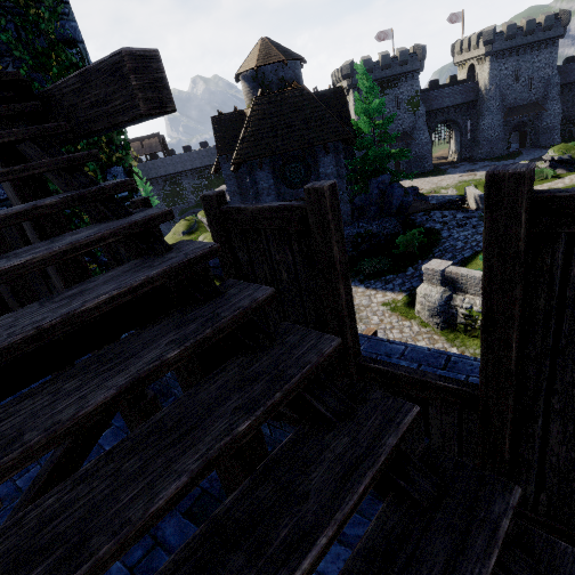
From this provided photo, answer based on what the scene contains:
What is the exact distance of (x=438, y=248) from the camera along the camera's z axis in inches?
821

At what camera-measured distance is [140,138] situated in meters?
59.8

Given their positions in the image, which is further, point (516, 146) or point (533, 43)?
point (516, 146)

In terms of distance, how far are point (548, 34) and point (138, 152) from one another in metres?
62.3

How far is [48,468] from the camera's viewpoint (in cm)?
151

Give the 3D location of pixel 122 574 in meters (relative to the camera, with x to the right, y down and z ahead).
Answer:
(-1.38, 2.41, 3.01)

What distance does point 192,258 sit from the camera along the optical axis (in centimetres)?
171

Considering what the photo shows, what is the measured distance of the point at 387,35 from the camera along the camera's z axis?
5916cm

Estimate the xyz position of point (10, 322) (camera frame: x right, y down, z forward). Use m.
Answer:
(-1.07, 0.14, 1.39)

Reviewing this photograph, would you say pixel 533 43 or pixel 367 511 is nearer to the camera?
pixel 367 511

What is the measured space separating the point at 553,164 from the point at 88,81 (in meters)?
39.6

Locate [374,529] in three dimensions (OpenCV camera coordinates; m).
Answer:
(0.29, 0.80, 1.19)

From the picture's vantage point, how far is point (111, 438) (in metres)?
4.53

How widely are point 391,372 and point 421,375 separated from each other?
0.19 m

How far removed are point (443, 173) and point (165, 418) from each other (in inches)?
2346

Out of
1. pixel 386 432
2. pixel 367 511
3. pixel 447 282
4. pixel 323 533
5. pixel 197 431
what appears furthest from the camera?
pixel 447 282

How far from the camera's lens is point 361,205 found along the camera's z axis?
961 inches

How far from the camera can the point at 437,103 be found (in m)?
57.9

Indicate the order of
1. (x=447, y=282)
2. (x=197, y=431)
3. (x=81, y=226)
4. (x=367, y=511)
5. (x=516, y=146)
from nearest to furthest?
1. (x=197, y=431)
2. (x=367, y=511)
3. (x=81, y=226)
4. (x=447, y=282)
5. (x=516, y=146)

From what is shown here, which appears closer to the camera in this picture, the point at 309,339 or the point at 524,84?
the point at 309,339

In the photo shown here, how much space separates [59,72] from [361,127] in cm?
2004

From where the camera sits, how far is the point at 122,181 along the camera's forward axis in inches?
81.6

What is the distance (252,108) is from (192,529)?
22.5m
